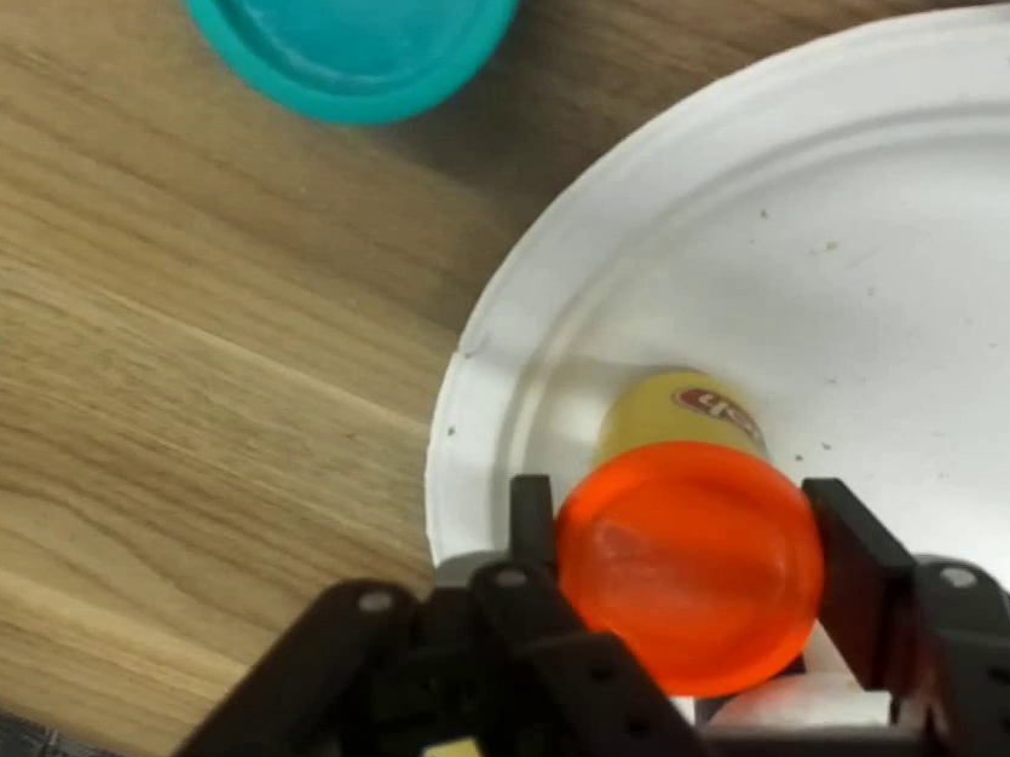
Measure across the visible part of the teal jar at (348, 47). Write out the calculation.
Physical size ~ 4.2 cm
Edges: (211, 47), (496, 47)
Size in pixels = 496 - 211 = 285 px
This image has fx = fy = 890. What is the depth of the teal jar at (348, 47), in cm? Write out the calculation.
Distance = focal length * physical size / size in pixels = 890 * 4.2 / 285 = 13.1 cm
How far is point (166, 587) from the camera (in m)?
0.261
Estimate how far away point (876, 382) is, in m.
0.199
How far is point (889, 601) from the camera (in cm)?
13.1
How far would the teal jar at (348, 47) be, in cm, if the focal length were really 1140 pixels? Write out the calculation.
Distance = focal length * physical size / size in pixels = 1140 * 4.2 / 285 = 16.8 cm
